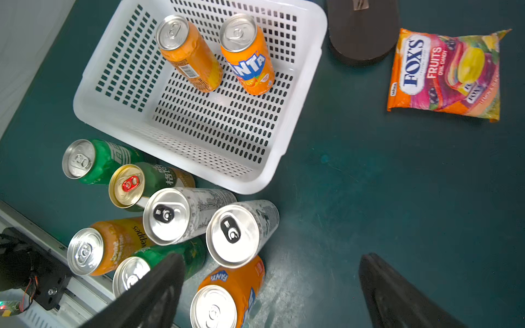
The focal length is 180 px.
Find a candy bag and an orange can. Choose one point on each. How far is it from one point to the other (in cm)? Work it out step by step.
Candy bag: at (445, 70), depth ≈ 28.7 cm
Orange can: at (241, 37), depth ≈ 25.2 cm
Difference in the image plane ≈ 31.6 cm
Depth difference = 28.7 − 25.2 = 3.5 cm
Distance = √(difference in the image plane² + depth difference²) = √(31.6² + 3.5²) = 31.8 cm
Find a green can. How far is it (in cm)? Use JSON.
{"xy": [92, 158], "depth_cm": 26.4}
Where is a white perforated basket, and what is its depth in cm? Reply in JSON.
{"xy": [221, 133], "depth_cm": 36.2}
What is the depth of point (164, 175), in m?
0.273
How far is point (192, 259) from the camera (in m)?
0.288
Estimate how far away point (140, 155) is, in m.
0.336
